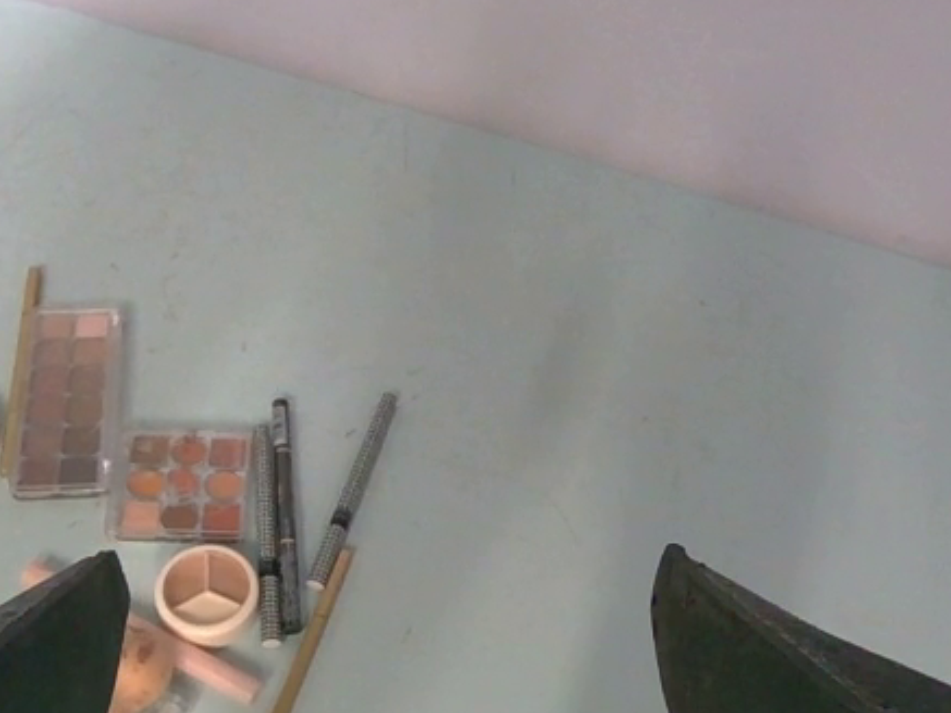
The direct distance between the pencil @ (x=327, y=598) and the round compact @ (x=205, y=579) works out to 0.060m.
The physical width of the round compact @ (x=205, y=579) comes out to 0.047m.
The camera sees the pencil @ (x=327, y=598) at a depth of 0.466m.
